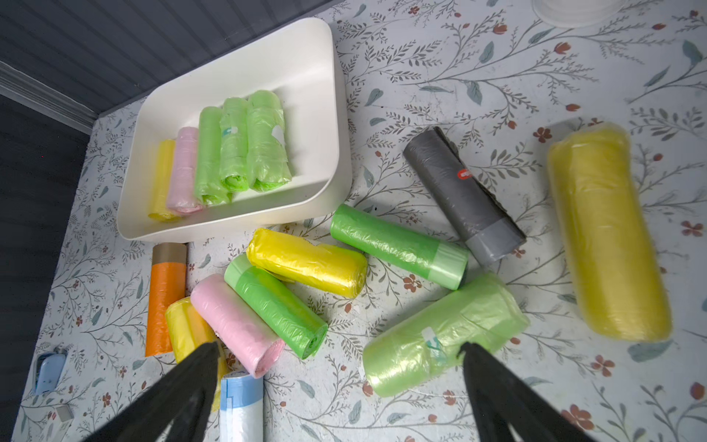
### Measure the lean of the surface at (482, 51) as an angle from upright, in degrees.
90 degrees

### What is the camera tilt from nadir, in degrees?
23 degrees

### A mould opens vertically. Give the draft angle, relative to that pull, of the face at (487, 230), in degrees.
82 degrees

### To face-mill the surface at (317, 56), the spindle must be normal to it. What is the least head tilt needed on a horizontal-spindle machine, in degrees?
4 degrees

